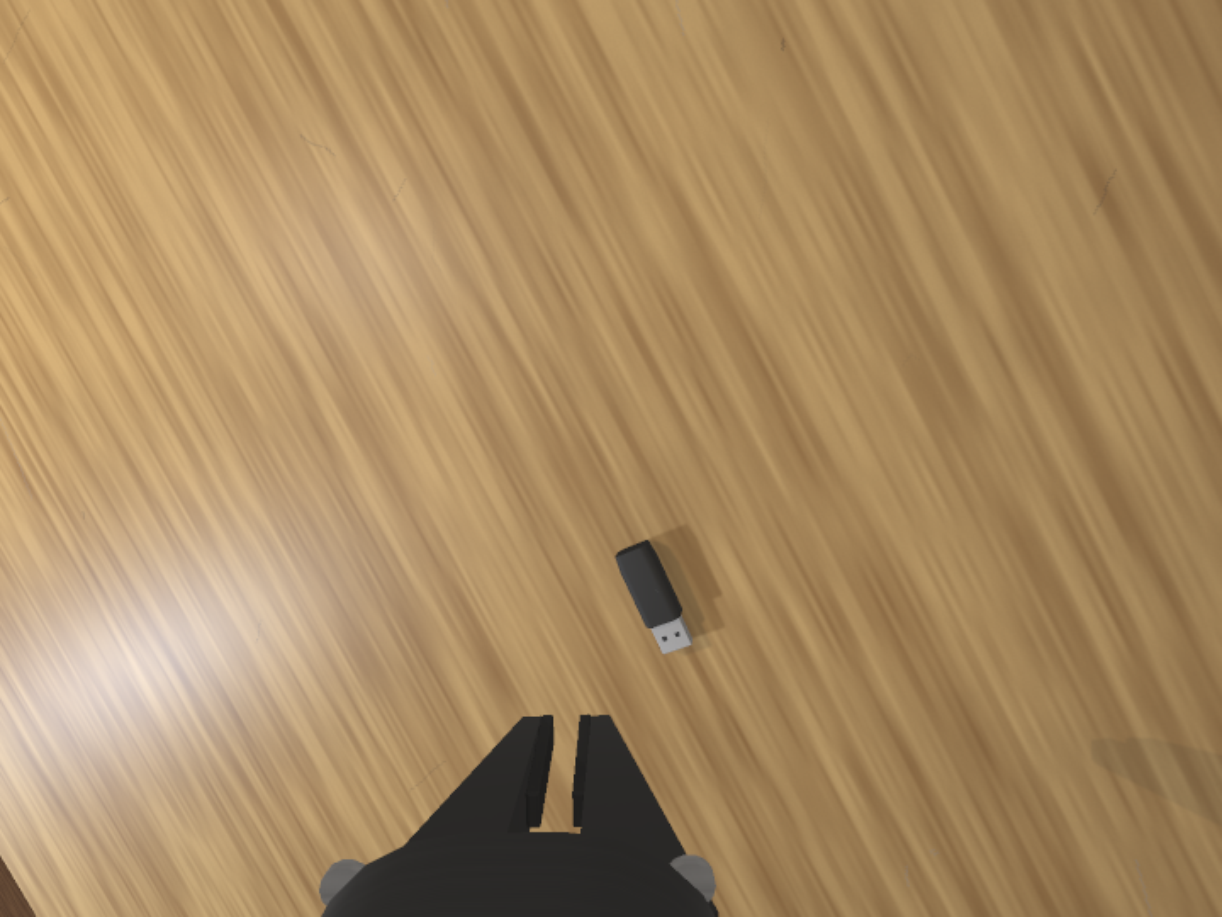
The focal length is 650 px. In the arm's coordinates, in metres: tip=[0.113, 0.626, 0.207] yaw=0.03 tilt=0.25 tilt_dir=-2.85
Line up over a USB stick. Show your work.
USB stick: pixel (654, 595)
Spot straight below the gripper: (664, 546)
Error right in the picture ≈ -0.001 m
Error up in the picture ≈ -0.015 m
Picture right, in the arm's axes = (cos(yaw), sin(yaw)) = (cos(0.03), sin(0.03)) = (1.000, 0.030)
Picture up, in the arm's axes = (-sin(yaw), cos(yaw)) = (-0.030, 1.000)
Move = error right × picture right + error up × picture up = -0.001 × (1.000, 0.030) + (-0.015) × (-0.030, 1.000) = (-0.001, -0.015) m
Target = tip + move = (0.113, 0.626) + (-0.001, -0.015) = (0.112, 0.611) m
Length of the move = √((-0.001)² + (-0.015)²) = 0.015 m
Already lined up (within 0.02 m)? 0.015 < 0.02, so yes
